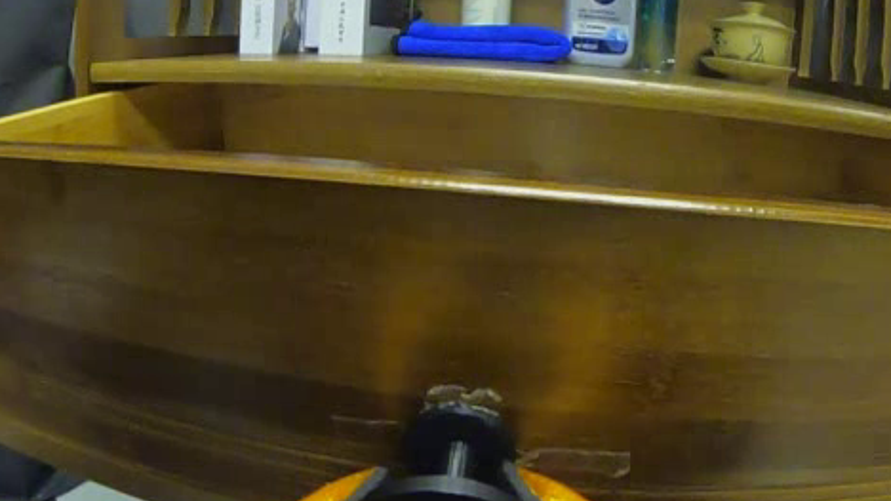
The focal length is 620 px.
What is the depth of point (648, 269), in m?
0.14
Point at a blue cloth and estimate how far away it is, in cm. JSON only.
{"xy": [435, 40], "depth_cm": 45.4}
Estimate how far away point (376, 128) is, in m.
0.40
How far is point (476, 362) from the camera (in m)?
0.15
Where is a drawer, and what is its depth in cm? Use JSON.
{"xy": [823, 351], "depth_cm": 13.8}
